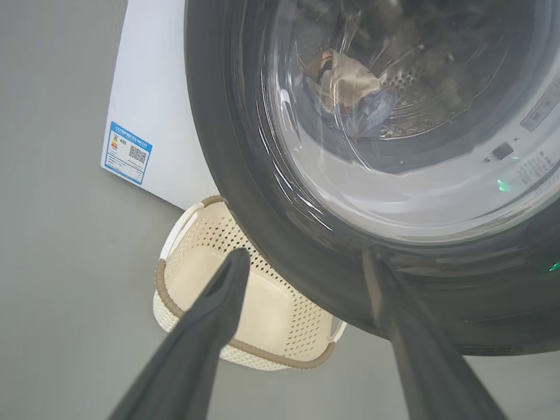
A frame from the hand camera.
The z-distance from the camera to point <134, 23> is 334 mm.
The z-distance from the camera to point <66, 48> is 605 mm.
The z-distance from the camera to point <145, 240> is 507 mm.
The z-distance from the camera to point <380, 94> is 382 mm.
